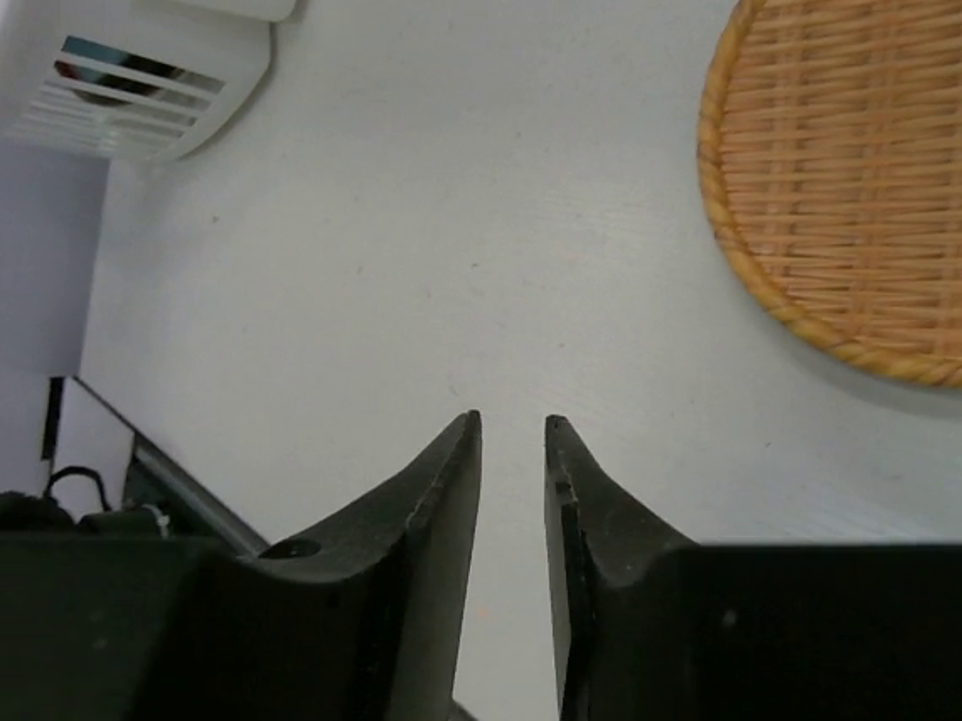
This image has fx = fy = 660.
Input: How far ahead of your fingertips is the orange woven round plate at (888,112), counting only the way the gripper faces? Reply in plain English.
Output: Still 0.117 m.
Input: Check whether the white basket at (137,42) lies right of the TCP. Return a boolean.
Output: False
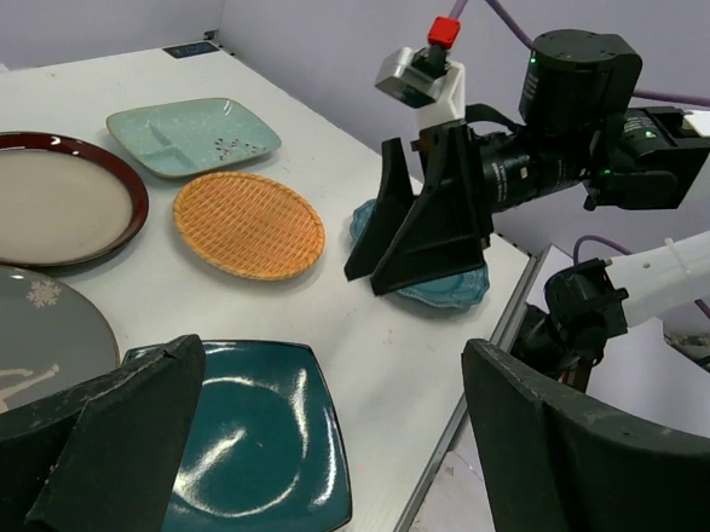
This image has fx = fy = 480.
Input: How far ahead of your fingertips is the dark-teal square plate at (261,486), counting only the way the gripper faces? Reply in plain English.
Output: Still 0.037 m.
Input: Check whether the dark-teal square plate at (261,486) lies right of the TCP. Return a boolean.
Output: False
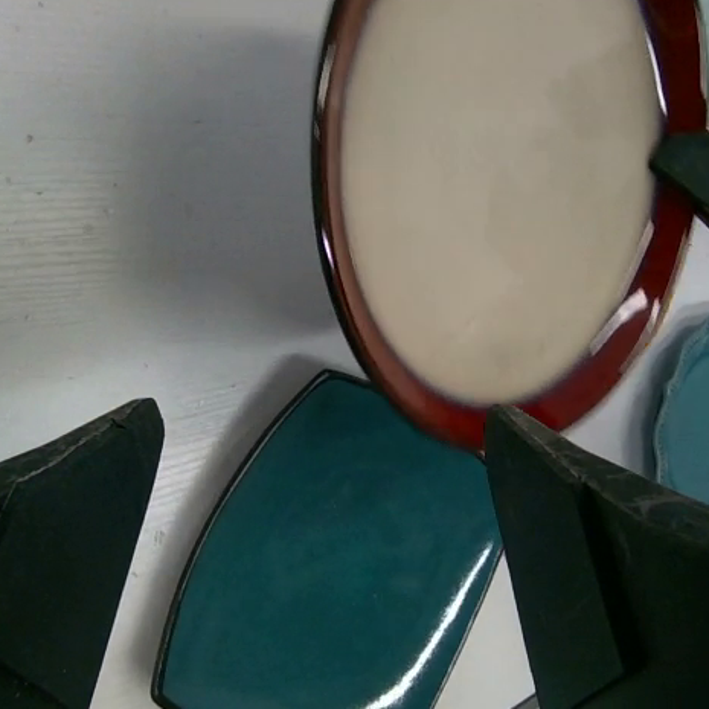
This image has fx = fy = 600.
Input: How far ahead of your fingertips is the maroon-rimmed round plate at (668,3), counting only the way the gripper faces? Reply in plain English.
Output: Still 0.169 m.
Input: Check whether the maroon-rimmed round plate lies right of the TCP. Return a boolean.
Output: True
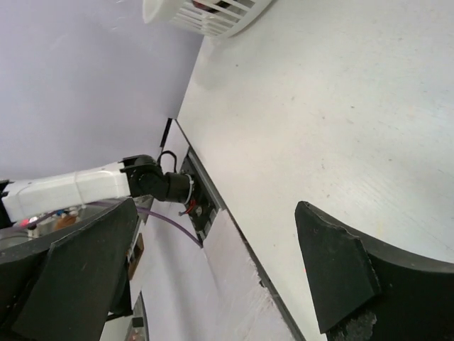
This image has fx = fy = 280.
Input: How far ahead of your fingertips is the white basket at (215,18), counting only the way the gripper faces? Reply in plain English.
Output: Still 0.434 m.
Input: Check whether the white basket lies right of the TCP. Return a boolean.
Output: False
